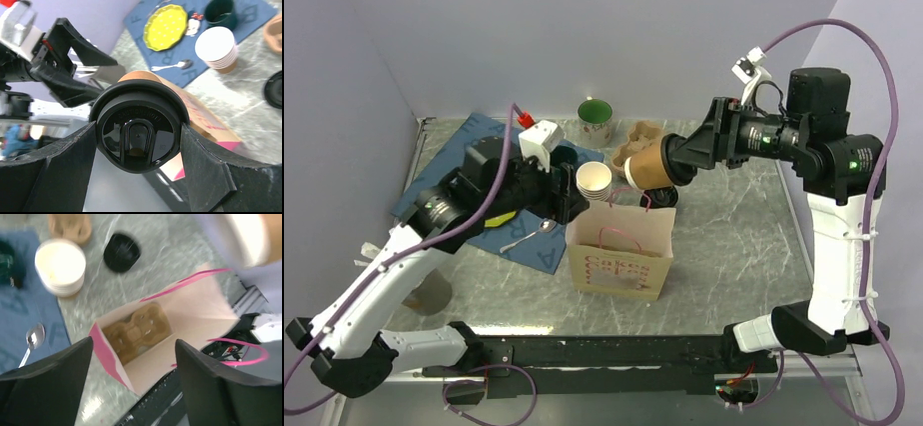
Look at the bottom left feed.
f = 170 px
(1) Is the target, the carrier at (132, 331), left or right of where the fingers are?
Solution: Left.
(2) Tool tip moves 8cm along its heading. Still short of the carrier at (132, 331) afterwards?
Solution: Yes.
